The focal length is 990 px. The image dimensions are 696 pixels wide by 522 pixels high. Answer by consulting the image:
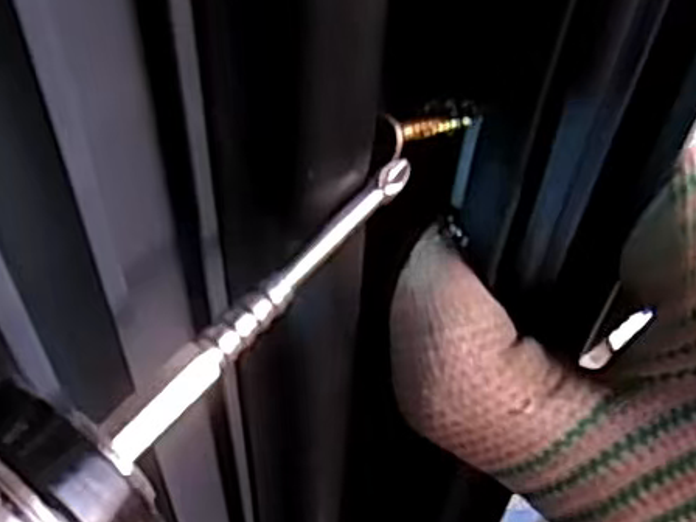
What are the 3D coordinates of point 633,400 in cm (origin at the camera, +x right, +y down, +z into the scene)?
(5.3, 2.6, 18.5)

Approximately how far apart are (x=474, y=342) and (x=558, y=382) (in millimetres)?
18

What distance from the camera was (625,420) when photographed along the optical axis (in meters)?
0.184

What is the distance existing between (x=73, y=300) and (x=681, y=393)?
0.669 metres

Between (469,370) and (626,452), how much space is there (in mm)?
32

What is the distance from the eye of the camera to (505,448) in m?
0.191

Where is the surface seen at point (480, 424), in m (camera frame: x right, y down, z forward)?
(0.025, 0.031, 0.190)

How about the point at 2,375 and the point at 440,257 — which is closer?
the point at 2,375

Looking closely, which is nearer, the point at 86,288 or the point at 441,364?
the point at 441,364

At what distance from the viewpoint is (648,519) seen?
18.7 cm

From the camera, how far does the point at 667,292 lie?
177 millimetres

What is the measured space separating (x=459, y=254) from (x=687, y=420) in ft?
0.165

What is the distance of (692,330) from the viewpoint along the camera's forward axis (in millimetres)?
176

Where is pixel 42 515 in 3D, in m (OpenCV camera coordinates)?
(-0.034, 0.028, 0.108)

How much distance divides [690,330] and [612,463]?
0.029 m

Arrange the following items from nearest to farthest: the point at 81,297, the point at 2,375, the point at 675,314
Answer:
the point at 2,375
the point at 675,314
the point at 81,297

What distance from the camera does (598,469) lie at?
0.187m

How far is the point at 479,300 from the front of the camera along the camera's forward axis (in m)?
0.189

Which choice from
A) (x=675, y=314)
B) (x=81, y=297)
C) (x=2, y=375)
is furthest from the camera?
(x=81, y=297)

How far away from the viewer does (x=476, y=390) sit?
0.619 feet

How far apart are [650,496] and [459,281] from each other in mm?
53

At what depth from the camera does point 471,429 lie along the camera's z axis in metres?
0.191

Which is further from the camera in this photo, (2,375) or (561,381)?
(561,381)
